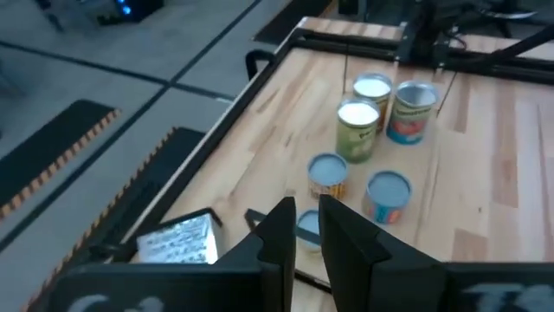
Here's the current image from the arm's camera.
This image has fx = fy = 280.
What is the length of one of the cans at its widest or tallest, whichever is longer?
110 mm.
For one of the cans, is its width over 30 mm?
Yep.
camera to the cans distance pls
443 mm.
